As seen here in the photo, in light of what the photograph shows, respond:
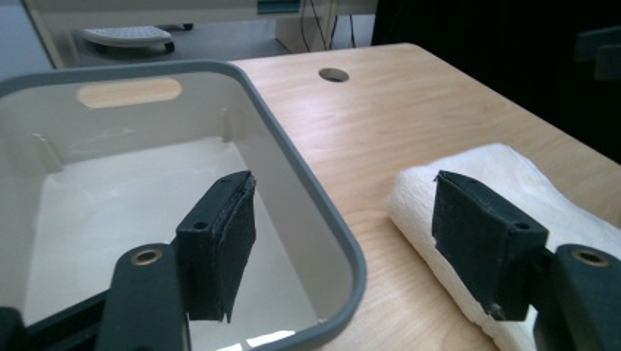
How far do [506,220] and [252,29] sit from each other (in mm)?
2324

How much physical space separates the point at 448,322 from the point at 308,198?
0.14 meters

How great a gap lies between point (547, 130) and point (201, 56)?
1.71 metres

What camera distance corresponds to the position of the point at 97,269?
229mm

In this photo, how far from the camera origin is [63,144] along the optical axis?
28.3 centimetres

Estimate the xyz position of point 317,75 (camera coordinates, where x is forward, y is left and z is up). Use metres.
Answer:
(0.502, -0.010, 0.159)

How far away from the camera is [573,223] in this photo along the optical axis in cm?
26.1

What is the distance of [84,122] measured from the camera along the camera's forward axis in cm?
28.2

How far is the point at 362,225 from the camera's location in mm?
292

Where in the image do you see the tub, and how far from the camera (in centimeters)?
[308, 182], 20.0 centimeters

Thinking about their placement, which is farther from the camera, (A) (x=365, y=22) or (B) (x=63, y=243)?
(A) (x=365, y=22)

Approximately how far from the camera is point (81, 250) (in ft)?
0.78

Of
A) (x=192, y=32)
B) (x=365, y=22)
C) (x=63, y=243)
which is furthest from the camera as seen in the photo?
(x=192, y=32)

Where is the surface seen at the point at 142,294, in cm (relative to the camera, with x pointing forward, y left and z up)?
(5.5, 2.9, -2.1)

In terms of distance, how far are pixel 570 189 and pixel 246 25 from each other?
2219mm

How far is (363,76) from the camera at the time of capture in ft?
1.70

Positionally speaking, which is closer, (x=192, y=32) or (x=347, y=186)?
(x=347, y=186)

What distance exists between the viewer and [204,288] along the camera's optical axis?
0.07 m
